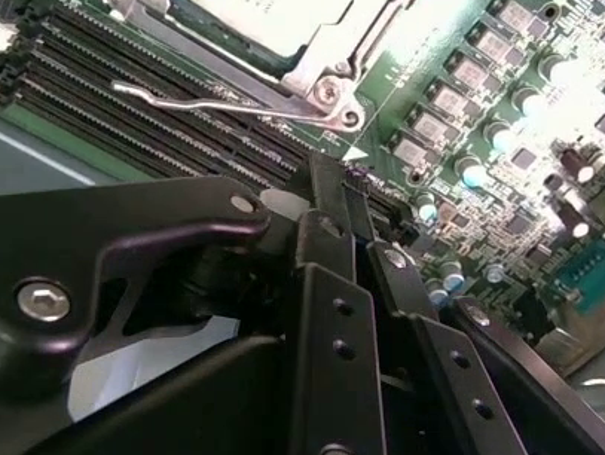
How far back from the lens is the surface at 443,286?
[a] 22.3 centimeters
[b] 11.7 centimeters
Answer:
a
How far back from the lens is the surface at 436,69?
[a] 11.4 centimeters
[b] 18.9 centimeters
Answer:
b
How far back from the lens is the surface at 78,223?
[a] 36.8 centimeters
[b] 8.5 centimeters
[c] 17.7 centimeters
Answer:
b
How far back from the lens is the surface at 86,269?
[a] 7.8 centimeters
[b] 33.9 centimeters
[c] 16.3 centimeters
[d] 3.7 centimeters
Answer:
a
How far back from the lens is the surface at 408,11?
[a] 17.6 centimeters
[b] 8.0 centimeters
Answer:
a
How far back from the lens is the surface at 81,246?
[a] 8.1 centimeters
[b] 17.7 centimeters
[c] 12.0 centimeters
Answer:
a
